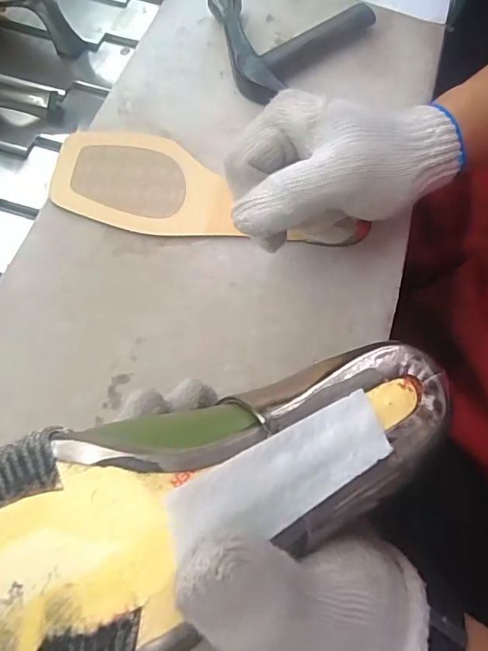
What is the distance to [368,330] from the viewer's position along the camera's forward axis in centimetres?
30.7

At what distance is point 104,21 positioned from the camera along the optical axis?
0.454m

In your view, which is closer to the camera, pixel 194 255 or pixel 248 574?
pixel 248 574

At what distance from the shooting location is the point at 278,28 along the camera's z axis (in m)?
0.354

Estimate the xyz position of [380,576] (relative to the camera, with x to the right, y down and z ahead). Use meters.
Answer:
(0.056, 0.093, 0.204)

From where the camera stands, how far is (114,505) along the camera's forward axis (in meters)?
0.184

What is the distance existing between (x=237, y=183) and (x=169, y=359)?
4.76 inches

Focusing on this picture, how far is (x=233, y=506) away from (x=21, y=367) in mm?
185

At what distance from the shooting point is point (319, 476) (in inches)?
7.96

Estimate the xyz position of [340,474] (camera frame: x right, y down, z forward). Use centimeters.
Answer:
(4.2, 5.6, 20.4)

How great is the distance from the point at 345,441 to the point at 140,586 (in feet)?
0.274

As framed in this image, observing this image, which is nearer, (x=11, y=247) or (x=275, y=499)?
(x=275, y=499)

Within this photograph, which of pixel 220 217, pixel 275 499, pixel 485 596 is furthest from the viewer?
pixel 485 596

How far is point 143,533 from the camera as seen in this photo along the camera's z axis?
181 millimetres

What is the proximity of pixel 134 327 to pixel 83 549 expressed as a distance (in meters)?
0.153

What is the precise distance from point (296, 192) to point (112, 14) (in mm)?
386

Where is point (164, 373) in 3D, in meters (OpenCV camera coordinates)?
(-0.043, 0.022, 0.311)

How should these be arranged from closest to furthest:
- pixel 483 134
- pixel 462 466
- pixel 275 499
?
pixel 275 499 < pixel 483 134 < pixel 462 466

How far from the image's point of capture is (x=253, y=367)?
1.010 ft

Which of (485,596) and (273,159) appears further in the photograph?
(485,596)

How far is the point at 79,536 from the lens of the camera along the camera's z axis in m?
0.186

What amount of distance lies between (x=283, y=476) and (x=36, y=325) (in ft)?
0.648

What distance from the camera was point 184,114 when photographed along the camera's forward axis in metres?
0.344
